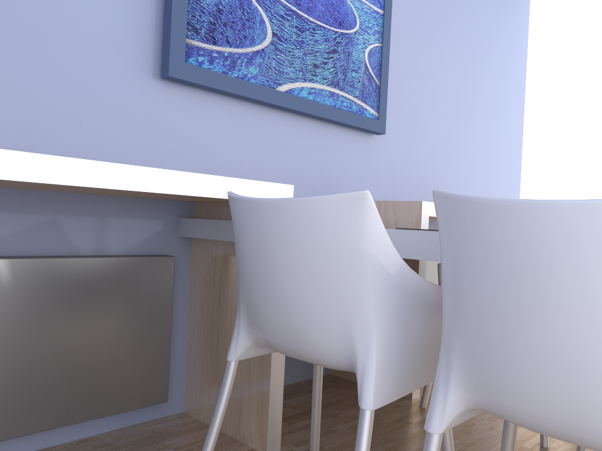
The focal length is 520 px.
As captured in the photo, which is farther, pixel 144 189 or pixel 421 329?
pixel 144 189

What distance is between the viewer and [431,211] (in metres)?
2.25

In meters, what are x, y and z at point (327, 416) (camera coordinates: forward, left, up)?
(1.96, -0.10, -0.72)

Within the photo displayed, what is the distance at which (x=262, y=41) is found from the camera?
2042mm

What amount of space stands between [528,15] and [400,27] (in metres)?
1.84

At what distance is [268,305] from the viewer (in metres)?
1.16

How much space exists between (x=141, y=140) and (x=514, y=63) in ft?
10.3

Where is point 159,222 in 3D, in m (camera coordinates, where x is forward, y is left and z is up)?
(1.83, 0.50, 0.01)

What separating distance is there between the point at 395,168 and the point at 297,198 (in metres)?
1.89

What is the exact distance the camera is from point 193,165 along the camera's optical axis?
1920 millimetres

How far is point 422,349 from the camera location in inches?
45.0

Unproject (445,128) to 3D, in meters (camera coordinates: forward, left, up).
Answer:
(3.21, -0.89, 0.60)

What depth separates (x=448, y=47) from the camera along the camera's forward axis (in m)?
3.20

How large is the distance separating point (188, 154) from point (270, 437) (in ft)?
3.32

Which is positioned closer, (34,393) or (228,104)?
(34,393)

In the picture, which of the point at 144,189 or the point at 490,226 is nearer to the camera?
the point at 490,226

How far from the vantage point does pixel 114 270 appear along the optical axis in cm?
163

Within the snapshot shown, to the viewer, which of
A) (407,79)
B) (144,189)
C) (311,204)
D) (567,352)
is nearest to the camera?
(567,352)

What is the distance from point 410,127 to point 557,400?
2342 millimetres

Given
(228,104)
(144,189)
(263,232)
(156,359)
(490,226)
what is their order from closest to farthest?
(490,226)
(263,232)
(144,189)
(156,359)
(228,104)

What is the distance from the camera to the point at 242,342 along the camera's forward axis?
131 cm

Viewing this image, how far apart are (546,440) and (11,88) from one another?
2022 mm

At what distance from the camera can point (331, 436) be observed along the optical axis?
5.82ft
